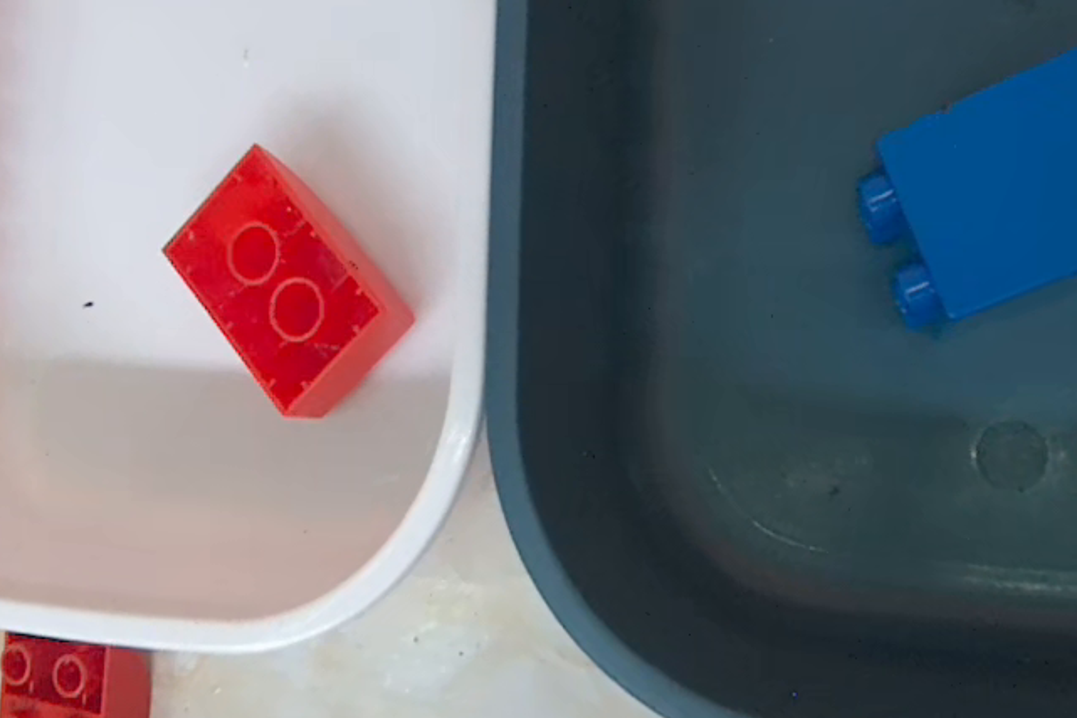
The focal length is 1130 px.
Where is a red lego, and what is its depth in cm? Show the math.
Location: (309, 315)
Edges: (210, 197), (362, 380)
Apparent size = √((362 − 210)² + (380 − 197)²) = 238 px
Real size ≈ 5.2 cm
Distance from the camera = focal length × real size ÷ apparent size = 1130 × 5.2 ÷ 238 = 24.7 cm
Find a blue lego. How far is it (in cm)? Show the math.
Location: (1037, 182)
Edges: (979, 91), (1059, 278)
Apparent size = √((1059 − 979)² + (278 − 91)²) = 203 px
Real size ≈ 3.1 cm
Distance from the camera = focal length × real size ÷ apparent size = 1130 × 3.1 ÷ 203 = 17.3 cm
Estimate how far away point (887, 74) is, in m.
0.221
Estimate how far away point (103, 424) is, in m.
0.287
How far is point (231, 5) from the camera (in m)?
0.279
